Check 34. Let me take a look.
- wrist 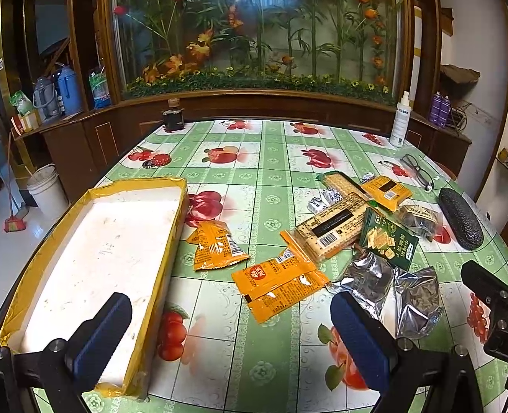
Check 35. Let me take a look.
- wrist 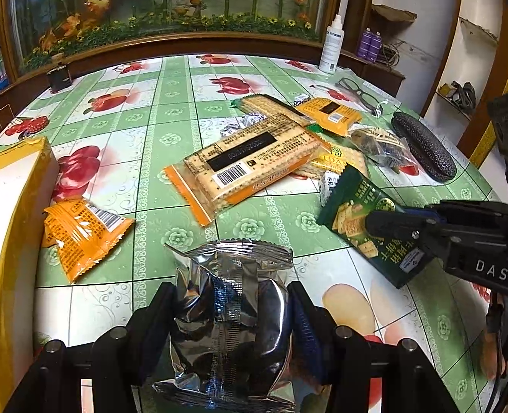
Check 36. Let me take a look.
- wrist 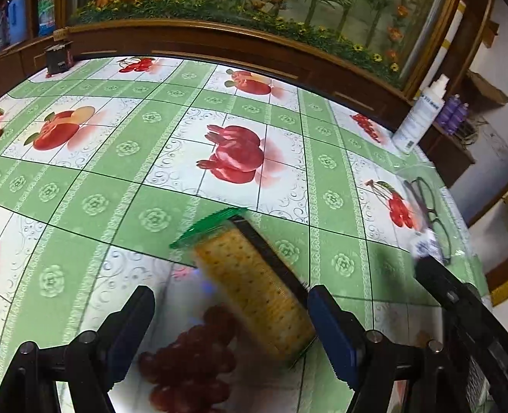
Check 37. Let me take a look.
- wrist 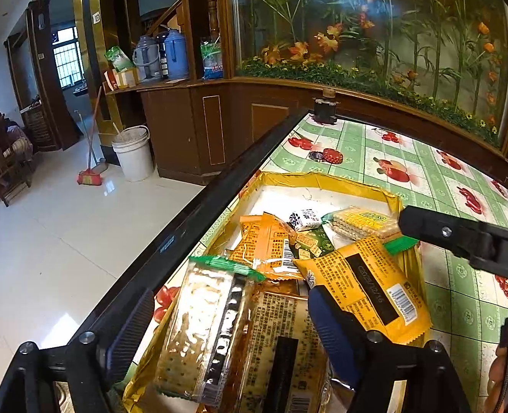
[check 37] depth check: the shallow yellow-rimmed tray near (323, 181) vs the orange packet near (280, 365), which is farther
The shallow yellow-rimmed tray

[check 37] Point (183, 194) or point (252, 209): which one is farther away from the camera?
Point (183, 194)

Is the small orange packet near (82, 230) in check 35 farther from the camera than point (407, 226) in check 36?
No

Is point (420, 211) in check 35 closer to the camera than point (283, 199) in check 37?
Yes

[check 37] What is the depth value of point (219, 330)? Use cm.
12.9 cm

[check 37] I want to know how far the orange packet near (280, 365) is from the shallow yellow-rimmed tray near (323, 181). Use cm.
21.8 cm

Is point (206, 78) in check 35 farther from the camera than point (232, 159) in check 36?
Yes

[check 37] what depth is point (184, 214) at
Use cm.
29.4 cm

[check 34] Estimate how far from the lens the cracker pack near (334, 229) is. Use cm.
27.8 cm

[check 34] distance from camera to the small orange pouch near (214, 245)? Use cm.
26.3 cm

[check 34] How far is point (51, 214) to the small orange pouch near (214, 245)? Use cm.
194.5 cm

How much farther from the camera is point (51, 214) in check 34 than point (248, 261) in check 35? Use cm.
128.6 cm

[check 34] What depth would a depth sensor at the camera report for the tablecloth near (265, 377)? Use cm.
16.5 cm

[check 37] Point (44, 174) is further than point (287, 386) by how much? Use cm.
191.5 cm

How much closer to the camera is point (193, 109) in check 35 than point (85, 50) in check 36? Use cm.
46.9 cm

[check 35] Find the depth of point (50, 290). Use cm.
11.1 cm

